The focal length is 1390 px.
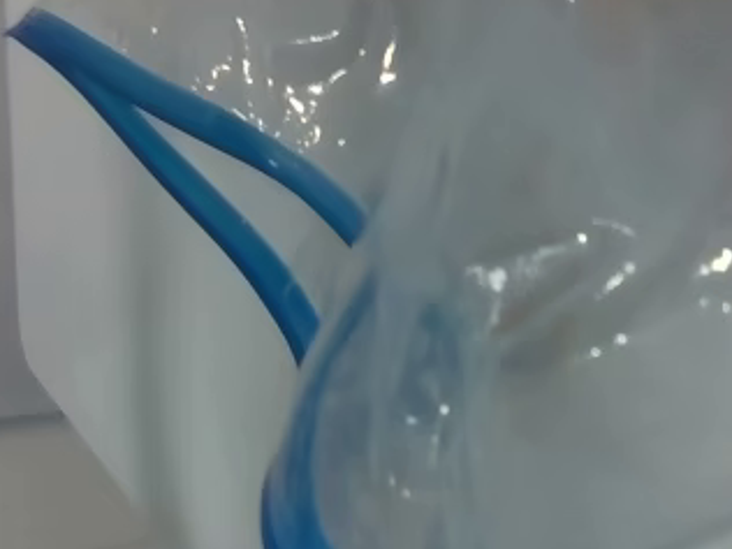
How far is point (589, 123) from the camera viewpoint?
0.35 meters

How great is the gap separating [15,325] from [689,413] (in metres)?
0.76

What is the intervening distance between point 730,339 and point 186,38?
33.8 centimetres

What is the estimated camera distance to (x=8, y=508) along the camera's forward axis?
1446 millimetres

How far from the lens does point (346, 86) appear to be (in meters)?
0.47

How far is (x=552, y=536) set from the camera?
37.0 centimetres

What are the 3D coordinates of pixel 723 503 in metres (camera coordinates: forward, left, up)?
(0.310, -0.081, -0.052)

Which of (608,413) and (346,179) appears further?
(346,179)

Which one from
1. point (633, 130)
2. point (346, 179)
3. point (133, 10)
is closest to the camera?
point (633, 130)

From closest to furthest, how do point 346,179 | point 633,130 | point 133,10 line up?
point 633,130, point 346,179, point 133,10

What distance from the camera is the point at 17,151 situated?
897 mm

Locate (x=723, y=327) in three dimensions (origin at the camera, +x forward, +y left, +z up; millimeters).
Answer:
(311, -80, -12)

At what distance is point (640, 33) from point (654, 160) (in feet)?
0.10

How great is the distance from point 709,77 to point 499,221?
8.5 centimetres

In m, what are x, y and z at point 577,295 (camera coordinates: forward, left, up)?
(0.355, -0.054, -0.005)

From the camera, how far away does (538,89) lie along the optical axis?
36.8cm

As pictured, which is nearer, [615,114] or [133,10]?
[615,114]

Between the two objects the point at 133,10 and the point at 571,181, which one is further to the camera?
the point at 133,10

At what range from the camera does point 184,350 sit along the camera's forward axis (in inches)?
25.28

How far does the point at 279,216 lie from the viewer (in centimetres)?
52.3

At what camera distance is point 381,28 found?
44.6 cm

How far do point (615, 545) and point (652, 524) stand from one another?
0.02 m

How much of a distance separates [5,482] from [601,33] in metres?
1.19
